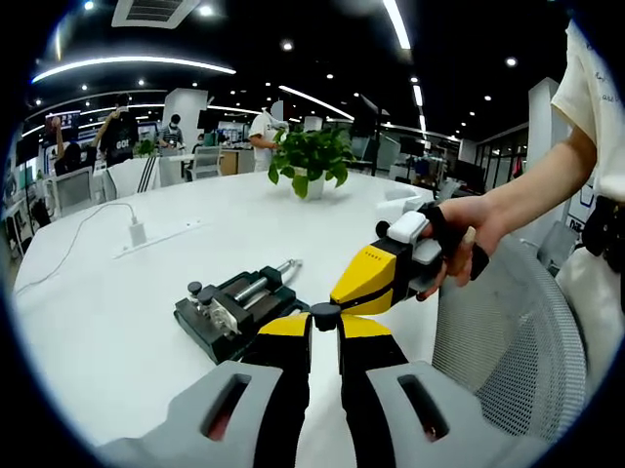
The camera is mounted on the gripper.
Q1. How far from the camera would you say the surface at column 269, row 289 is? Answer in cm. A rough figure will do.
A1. around 28 centimeters

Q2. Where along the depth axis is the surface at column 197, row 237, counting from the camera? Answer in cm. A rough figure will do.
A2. around 43 centimeters

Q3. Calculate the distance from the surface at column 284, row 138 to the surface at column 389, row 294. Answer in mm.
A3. around 773 millimeters

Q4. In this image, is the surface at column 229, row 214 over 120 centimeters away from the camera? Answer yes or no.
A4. no

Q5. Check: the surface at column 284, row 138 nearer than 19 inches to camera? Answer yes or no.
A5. no

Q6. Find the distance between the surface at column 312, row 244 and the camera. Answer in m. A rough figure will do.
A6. around 0.48 meters

